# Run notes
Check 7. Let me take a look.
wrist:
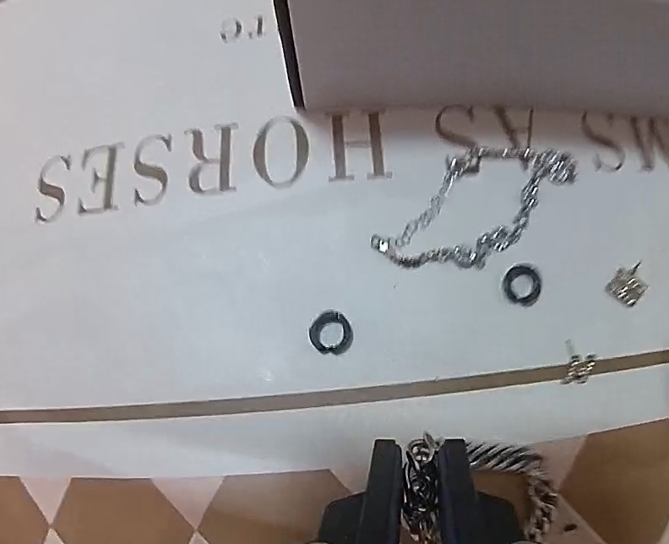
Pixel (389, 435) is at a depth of 15.7 cm.
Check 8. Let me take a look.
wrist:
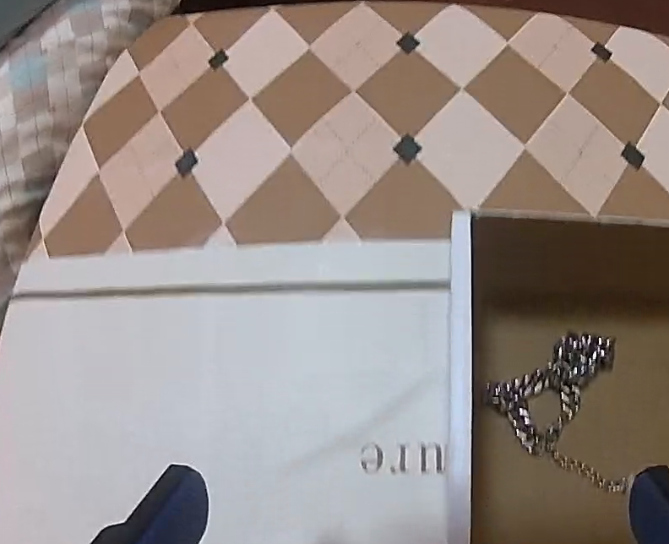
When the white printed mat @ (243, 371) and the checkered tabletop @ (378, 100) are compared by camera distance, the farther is the checkered tabletop.
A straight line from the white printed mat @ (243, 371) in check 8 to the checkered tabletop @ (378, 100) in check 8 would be 16.0 cm long.
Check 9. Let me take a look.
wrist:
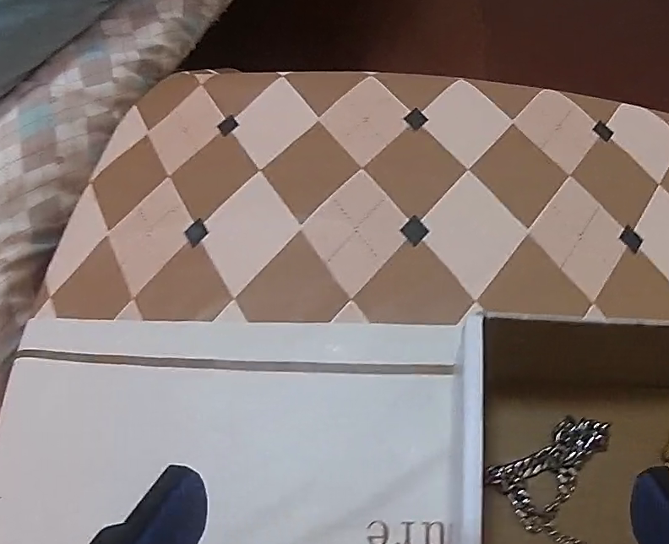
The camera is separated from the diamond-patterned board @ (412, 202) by 27.9 cm.
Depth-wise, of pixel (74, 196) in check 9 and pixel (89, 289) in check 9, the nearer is pixel (89, 289) in check 9.
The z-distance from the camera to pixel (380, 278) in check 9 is 25.8 cm.
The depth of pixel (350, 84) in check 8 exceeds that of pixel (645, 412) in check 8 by 10.0 cm.
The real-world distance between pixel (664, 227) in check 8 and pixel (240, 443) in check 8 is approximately 18.5 cm.
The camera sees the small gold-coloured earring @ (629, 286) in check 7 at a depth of 16.4 cm.
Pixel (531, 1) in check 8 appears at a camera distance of 95.1 cm.
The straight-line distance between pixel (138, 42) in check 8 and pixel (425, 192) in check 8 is 25.2 cm.
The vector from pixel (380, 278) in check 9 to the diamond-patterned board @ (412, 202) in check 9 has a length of 5.0 cm.
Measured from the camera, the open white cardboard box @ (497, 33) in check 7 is 14.5 cm away.
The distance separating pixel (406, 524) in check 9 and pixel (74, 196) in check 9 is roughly 32.2 cm.
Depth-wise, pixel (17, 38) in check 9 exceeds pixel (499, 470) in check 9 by 11.6 cm.
